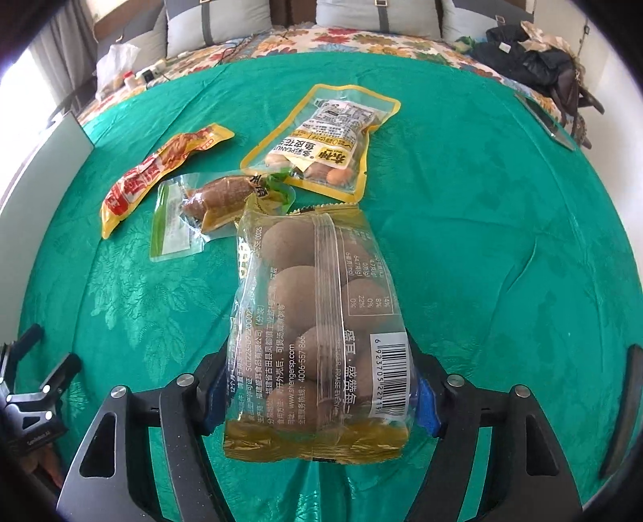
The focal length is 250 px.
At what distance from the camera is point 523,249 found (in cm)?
14.6

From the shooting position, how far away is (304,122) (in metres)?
0.179

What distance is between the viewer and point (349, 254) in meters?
0.104

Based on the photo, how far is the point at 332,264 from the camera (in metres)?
0.099

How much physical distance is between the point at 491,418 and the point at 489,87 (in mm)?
512

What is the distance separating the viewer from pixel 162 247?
0.534 ft

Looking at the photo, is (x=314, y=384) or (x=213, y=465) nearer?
(x=314, y=384)

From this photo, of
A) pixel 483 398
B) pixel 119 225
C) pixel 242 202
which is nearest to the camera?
pixel 483 398

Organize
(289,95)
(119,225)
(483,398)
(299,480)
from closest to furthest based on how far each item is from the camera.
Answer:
(483,398) < (299,480) < (119,225) < (289,95)

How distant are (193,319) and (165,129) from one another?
269 millimetres

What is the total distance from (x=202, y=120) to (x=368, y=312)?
293 mm

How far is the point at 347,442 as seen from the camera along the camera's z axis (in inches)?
2.79

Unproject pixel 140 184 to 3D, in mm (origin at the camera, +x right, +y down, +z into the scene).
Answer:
(-170, -78, 185)

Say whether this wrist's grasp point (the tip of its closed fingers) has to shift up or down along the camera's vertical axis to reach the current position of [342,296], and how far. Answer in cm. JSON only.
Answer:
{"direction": "up", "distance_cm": 2.5}

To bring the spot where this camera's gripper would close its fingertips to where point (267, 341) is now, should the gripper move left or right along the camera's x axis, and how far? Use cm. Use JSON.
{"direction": "left", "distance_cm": 1.8}

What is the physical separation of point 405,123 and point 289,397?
25.5cm

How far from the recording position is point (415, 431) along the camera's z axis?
0.347 feet

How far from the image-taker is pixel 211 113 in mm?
246

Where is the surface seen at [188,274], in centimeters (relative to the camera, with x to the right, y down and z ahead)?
(-8.8, 0.5, 15.3)

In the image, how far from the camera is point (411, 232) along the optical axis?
15.6 centimetres

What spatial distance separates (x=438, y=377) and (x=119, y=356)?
0.195 meters

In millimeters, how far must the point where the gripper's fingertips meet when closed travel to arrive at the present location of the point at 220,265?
79

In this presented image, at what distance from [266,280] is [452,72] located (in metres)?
0.493

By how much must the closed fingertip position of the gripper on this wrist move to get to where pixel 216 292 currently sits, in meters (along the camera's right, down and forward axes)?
(-0.064, -0.020, 0.017)

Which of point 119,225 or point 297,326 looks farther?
point 119,225

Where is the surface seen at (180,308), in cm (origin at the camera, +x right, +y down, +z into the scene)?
(-8.9, 2.8, 14.3)
